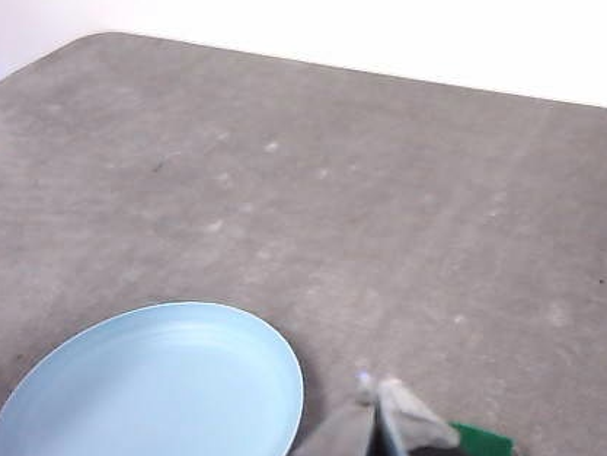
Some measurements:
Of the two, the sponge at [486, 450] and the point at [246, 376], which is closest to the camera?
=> the sponge at [486, 450]
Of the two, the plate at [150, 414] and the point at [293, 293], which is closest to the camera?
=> the plate at [150, 414]
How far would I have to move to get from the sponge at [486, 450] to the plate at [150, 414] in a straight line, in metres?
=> 0.229m
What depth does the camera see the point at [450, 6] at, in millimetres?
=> 761mm
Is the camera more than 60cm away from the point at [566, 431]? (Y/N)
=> N
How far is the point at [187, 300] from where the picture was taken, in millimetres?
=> 558mm
